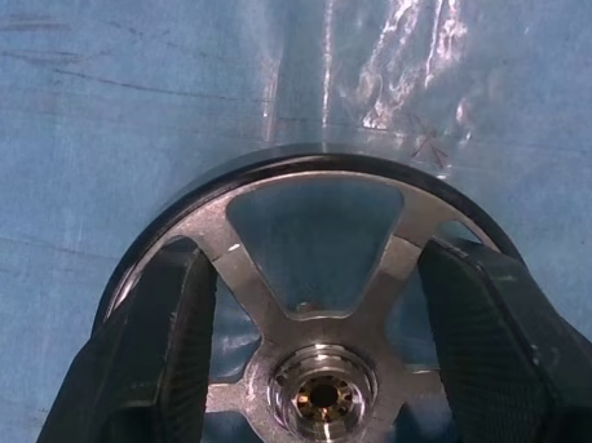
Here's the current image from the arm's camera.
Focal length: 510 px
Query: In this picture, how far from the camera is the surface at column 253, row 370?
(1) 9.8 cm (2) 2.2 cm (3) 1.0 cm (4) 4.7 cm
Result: 1
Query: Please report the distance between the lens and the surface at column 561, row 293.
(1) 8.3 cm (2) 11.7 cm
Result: 2
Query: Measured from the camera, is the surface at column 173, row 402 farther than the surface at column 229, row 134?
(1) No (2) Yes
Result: 1
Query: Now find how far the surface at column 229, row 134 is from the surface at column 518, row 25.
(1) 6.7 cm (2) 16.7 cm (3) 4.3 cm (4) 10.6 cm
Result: 1
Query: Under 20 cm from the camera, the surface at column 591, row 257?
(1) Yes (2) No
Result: 1
